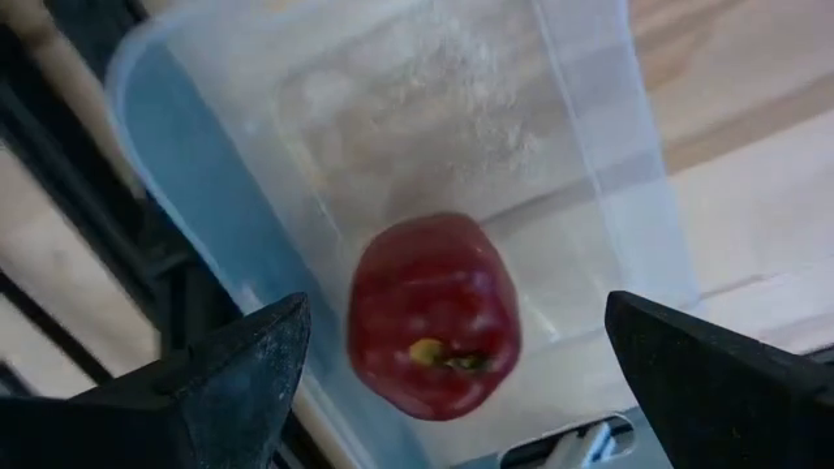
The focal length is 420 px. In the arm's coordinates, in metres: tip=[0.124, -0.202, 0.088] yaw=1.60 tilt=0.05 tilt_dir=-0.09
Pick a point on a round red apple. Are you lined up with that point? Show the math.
Round red apple: at (433, 317)
Going straight down, the gripper lands at: (452, 261)
Gap right in the image ≈ -0.006 m
Gap up in the image ≈ -0.016 m
Image right, in the arm's axes = (cos(yaw), sin(yaw)) = (cos(1.60), sin(1.60)) = (-0.029, 1.000)
Image up, in the arm's axes = (-sin(yaw), cos(yaw)) = (-1.000, -0.029)
Move = gap right × image right + gap up × image up = -0.006 × (-0.029, 1.000) + (-0.016) × (-1.000, -0.029) = (0.016, -0.006) m
Goal = tip + move = (0.124, -0.202) + (0.016, -0.006) = (0.140, -0.208) m
Distance to move = √(0.016² + (-0.006)²) = 0.017 m
Lined up (within 0.02 m)? 0.017 < 0.02, so yes
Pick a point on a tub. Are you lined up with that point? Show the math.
Tub: at (390, 155)
Going straight down, the gripper lands at: (452, 261)
Gap right in the image ≈ -0.025 m
Gap up in the image ≈ 0.020 m
Image right, in the arm's axes = (cos(yaw), sin(yaw)) = (cos(1.60), sin(1.60)) = (-0.029, 1.000)
Image up, in the arm's axes = (-sin(yaw), cos(yaw)) = (-1.000, -0.029)
Move = gap right × image right + gap up × image up = -0.025 × (-0.029, 1.000) + 0.020 × (-1.000, -0.029) = (-0.019, -0.026) m
Goal = tip + move = (0.124, -0.202) + (-0.019, -0.026) = (0.105, -0.228) m
Distance to move = √((-0.019)² + (-0.026)²) = 0.032 m
Lined up (within 0.02 m)? 0.032 ≥ 0.02, so no
